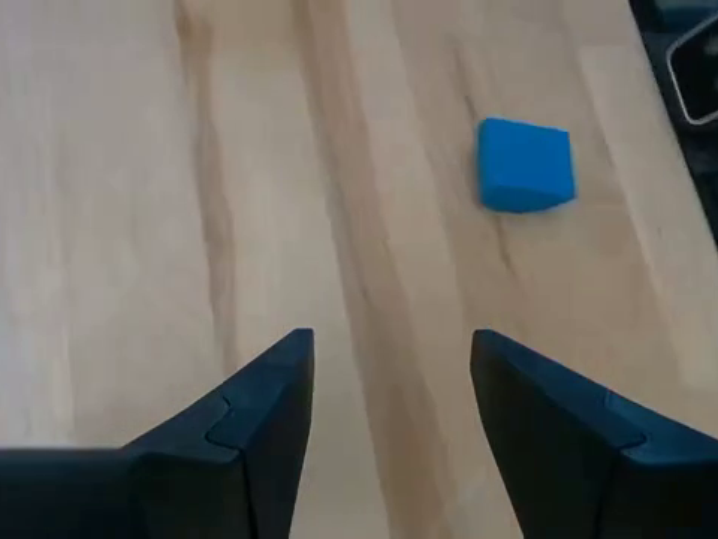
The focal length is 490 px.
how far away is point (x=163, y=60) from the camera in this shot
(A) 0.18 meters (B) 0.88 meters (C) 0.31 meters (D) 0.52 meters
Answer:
(A) 0.18 meters
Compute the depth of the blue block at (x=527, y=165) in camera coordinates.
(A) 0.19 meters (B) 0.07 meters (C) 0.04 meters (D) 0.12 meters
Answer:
(A) 0.19 meters
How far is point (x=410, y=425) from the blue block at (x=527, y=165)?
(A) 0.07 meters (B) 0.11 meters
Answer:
(B) 0.11 meters
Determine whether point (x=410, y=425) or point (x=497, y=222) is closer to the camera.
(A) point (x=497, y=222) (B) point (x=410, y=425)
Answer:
(B) point (x=410, y=425)
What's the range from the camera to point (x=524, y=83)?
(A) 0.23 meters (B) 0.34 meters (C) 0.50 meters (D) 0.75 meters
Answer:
(A) 0.23 meters
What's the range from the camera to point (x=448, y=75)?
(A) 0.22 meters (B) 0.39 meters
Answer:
(A) 0.22 meters
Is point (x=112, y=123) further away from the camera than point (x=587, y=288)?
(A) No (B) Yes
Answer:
(A) No
